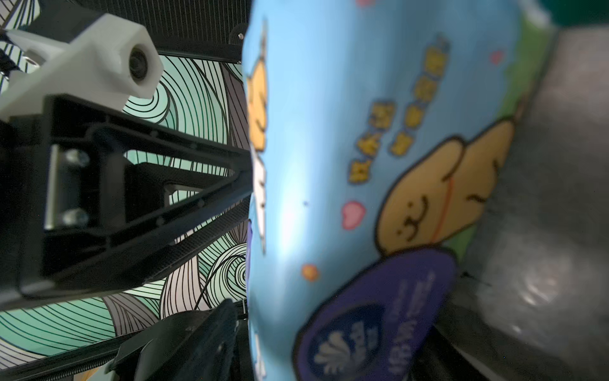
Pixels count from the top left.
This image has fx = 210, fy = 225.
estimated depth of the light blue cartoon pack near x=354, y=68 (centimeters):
4.4
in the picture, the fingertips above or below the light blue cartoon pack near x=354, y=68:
below
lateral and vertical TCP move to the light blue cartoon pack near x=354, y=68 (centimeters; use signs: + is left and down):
[-0.8, -8.9]
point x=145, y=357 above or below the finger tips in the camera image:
below
